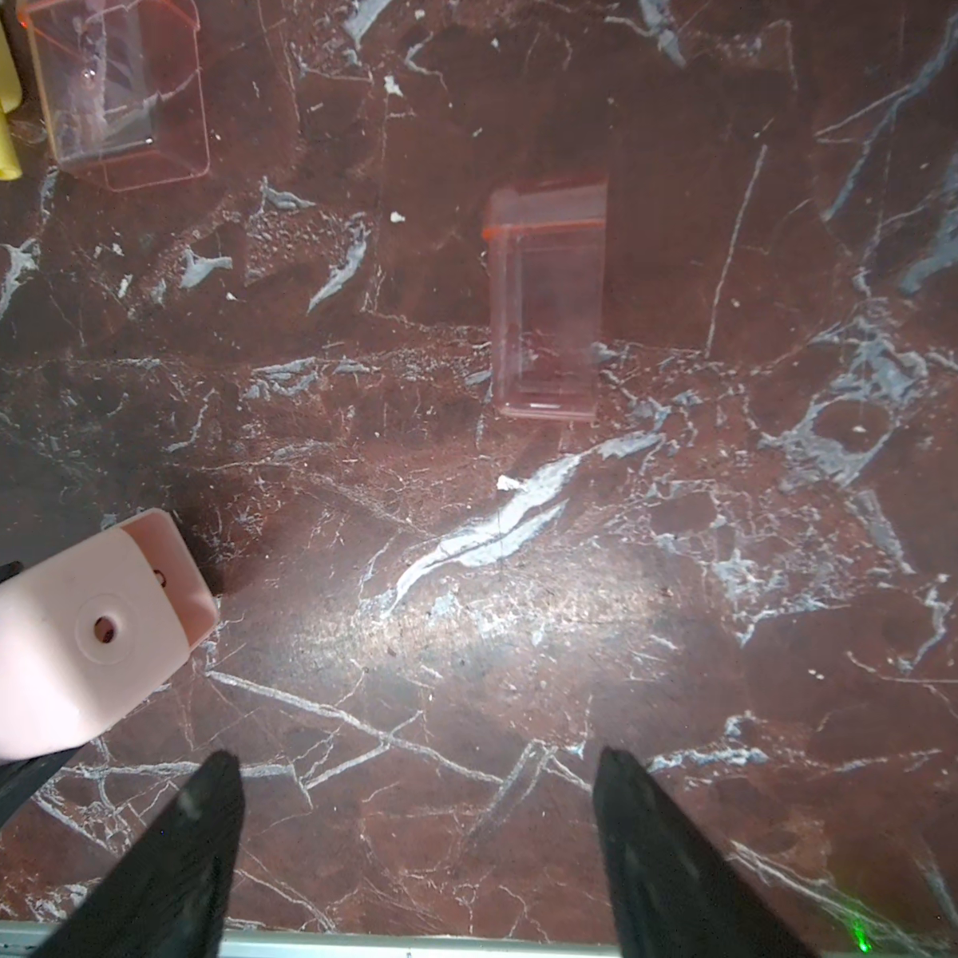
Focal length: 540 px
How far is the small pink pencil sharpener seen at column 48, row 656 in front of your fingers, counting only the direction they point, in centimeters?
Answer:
5.8cm.
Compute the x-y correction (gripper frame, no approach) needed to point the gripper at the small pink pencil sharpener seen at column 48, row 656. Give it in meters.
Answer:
Left 0.111m; down 0.031m.
